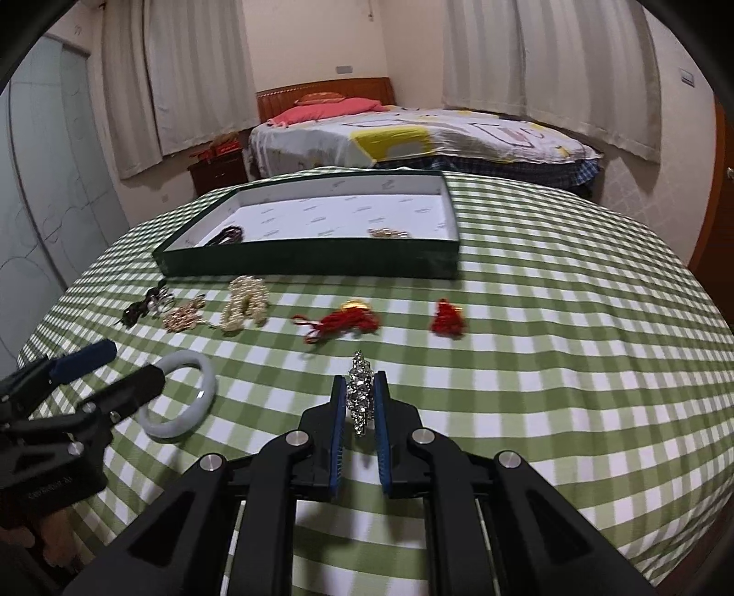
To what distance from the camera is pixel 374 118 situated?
37.61 inches

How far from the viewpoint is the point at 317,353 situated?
177 millimetres

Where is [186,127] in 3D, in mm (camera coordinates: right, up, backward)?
(-1453, 1595, -1662)

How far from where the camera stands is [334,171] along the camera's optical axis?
55.3cm

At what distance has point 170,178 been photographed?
75.73 inches

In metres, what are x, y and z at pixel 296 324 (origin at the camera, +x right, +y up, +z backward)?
(-0.044, -0.007, -0.199)

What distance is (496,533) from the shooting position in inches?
1.82

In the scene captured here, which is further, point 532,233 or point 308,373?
point 532,233

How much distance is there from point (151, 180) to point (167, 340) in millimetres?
2677

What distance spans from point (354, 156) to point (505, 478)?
0.669 metres

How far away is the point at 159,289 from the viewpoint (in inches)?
10.43

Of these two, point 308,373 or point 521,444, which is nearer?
point 521,444

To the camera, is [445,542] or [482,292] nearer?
[445,542]

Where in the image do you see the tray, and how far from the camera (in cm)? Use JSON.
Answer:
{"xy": [312, 266], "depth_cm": 23.6}

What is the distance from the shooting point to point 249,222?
0.364 metres

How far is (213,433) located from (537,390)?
189 mm

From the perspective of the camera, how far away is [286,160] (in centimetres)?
109.9

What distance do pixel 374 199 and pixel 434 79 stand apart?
2424mm

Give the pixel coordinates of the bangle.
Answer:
(211, 383)
